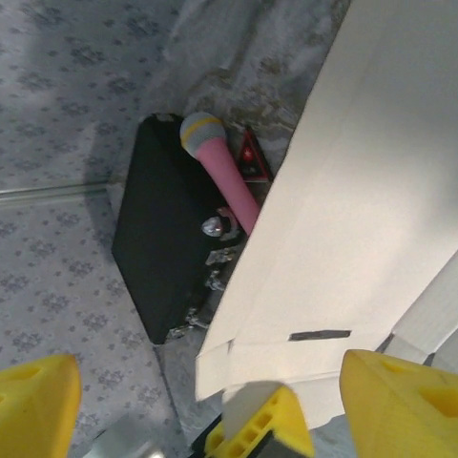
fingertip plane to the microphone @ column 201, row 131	35 centimetres
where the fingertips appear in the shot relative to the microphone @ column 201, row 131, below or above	below
